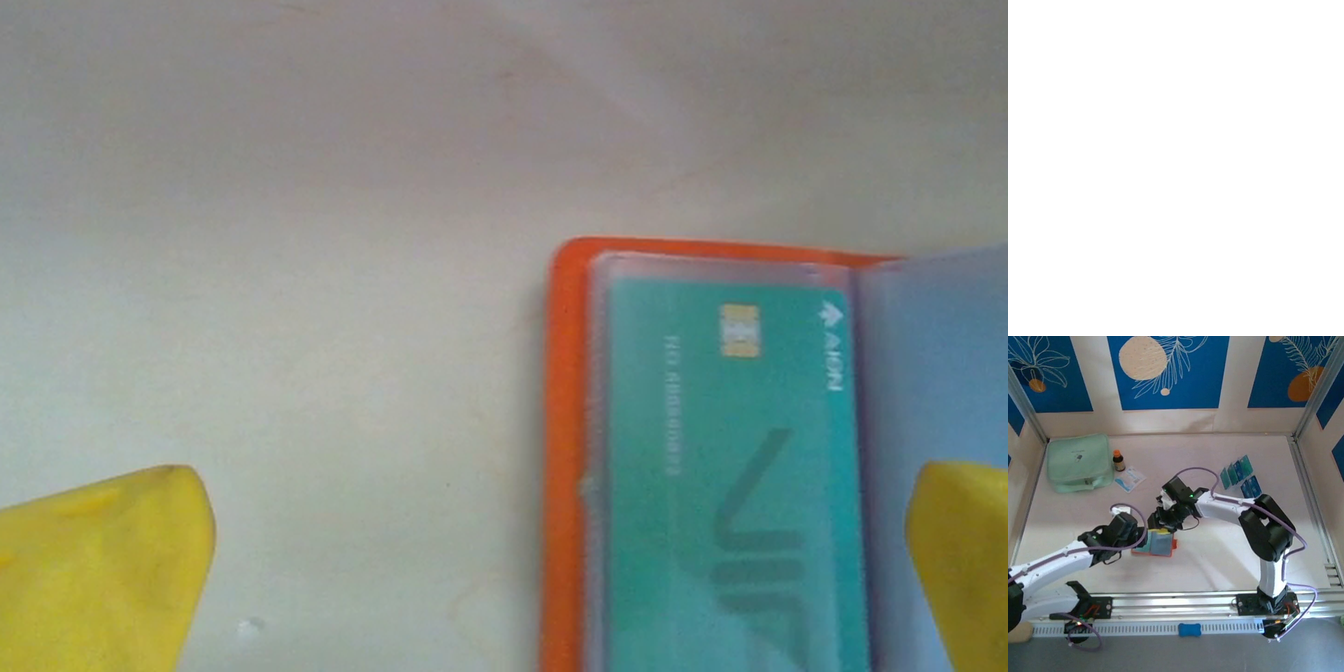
Q: How far does the TCP still need to travel forward to reach the level of the chip card at (733, 511), in centimetres?
A: 3.7 centimeters
Q: gripper axis vs the pale inner leaf at (964, 345): inside 4 centimeters?
A: no
Q: The pale inner leaf at (964, 345): how far in front of the fingers, along the direction the hand points, in centimetres?
A: 5.9 centimeters
